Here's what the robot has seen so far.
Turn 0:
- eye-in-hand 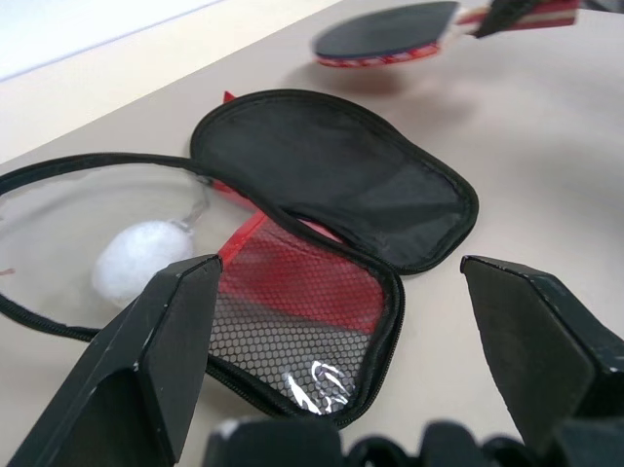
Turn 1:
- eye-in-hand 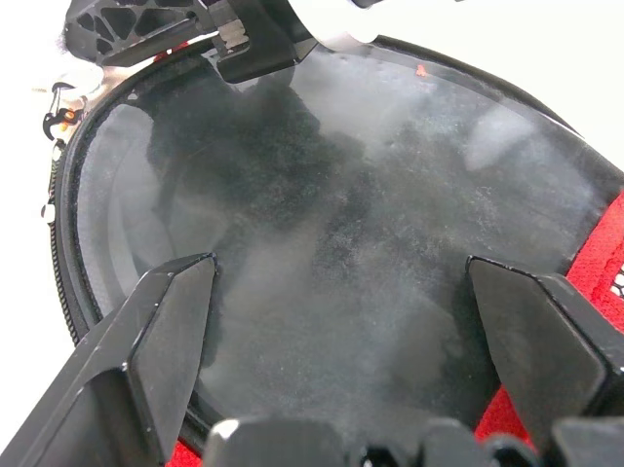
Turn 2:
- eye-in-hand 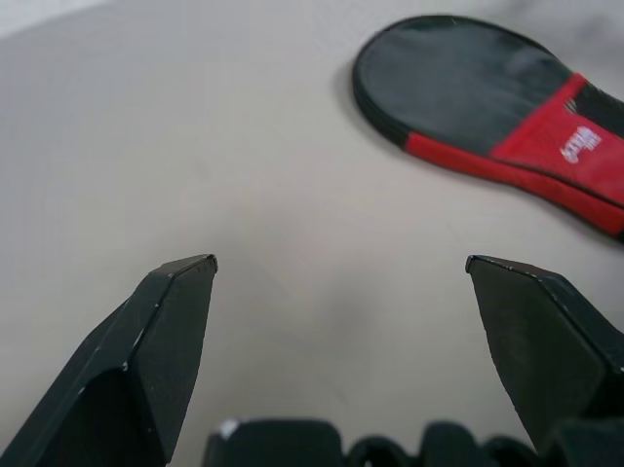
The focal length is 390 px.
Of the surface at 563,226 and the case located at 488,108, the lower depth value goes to the surface at 563,226.
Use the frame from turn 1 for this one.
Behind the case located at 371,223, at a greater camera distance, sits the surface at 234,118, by 0.8 in.
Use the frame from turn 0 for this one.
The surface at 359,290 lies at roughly 8.5 in from the camera.
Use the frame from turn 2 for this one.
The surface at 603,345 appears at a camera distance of 2.4 in.
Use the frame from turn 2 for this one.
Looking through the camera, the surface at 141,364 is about 2.4 in away.
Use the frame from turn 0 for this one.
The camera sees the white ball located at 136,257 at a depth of 7.8 in.
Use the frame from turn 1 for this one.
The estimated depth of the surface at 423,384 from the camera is 3.7 in.
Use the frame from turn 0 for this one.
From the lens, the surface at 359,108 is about 15.0 in away.
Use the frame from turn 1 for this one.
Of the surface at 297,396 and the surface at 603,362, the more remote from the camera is the surface at 297,396.
